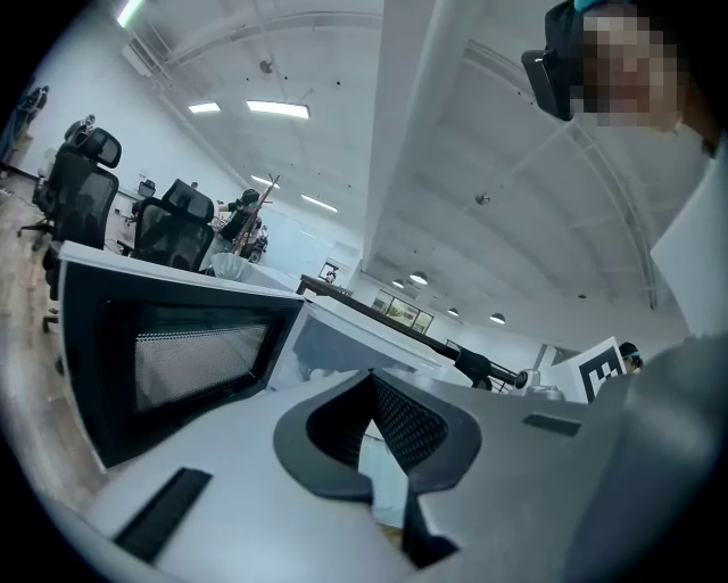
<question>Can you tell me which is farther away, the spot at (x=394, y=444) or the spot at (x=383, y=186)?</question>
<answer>spot at (x=383, y=186)</answer>
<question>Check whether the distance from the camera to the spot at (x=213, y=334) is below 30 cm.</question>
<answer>Yes</answer>
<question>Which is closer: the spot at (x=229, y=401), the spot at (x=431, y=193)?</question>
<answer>spot at (x=229, y=401)</answer>
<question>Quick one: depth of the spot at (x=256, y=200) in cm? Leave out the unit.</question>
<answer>141.4</answer>
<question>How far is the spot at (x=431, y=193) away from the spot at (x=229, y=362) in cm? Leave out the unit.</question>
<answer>372.4</answer>
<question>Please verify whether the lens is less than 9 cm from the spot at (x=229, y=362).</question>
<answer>No</answer>
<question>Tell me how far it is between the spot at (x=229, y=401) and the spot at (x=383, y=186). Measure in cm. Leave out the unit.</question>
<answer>192.9</answer>
